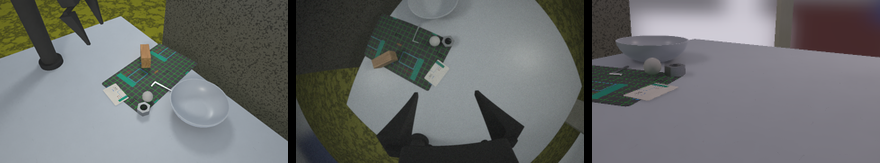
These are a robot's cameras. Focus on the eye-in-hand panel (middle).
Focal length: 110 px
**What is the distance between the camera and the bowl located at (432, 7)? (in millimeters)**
It's roughly 369 mm from the lens.

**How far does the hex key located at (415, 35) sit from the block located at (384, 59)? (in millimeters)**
They're about 146 mm apart.

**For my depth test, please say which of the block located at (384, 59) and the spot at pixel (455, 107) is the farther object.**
That would be the spot at pixel (455, 107).

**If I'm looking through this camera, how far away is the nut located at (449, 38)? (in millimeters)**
About 371 mm from the camera.

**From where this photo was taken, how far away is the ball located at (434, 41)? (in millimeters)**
Roughly 358 mm from the viewpoint.

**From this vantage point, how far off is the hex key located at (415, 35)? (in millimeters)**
389 mm.

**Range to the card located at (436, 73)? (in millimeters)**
I'd say 410 mm.

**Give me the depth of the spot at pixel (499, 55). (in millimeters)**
Roughly 383 mm.

